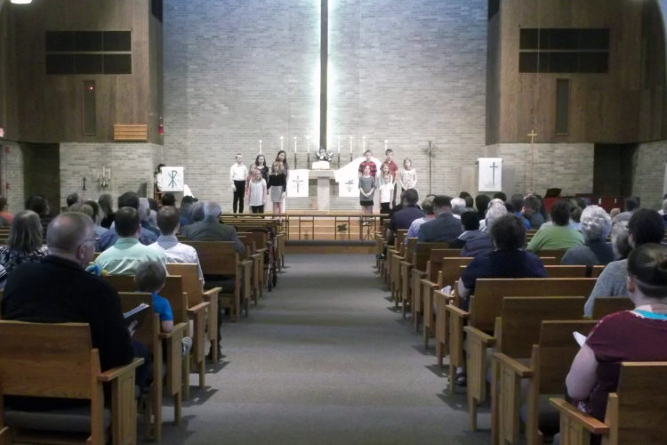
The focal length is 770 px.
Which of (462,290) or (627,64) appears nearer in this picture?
(462,290)

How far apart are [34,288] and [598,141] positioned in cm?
1662

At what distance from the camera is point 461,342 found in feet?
16.3

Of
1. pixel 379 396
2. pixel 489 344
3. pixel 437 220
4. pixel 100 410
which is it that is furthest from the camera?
pixel 437 220

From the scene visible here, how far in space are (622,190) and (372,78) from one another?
6790 millimetres

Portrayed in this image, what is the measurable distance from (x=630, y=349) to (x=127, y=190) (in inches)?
637

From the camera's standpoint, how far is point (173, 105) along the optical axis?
19.5 meters

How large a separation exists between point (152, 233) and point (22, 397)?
345cm

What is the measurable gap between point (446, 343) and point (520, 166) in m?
12.4

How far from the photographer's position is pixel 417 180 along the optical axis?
63.6 feet

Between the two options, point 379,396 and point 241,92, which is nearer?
point 379,396

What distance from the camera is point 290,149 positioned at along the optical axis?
19562 millimetres

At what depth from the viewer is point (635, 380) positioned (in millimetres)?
2430

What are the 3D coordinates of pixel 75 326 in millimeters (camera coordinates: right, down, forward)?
(-1013, 406, 3000)

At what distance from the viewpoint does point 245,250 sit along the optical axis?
8.37 m

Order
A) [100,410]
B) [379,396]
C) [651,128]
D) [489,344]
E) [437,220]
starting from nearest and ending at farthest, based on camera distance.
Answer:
1. [100,410]
2. [489,344]
3. [379,396]
4. [437,220]
5. [651,128]

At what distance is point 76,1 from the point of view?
17.8 metres

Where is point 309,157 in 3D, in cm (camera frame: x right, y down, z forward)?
(-62, -166, 1941)

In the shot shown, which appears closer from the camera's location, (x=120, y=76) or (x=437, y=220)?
(x=437, y=220)

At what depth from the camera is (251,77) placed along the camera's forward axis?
1952 cm

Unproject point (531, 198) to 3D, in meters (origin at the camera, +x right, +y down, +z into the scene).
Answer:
(2.35, -0.29, 9.08)

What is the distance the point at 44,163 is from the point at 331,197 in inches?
282

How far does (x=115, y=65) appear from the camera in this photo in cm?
1777
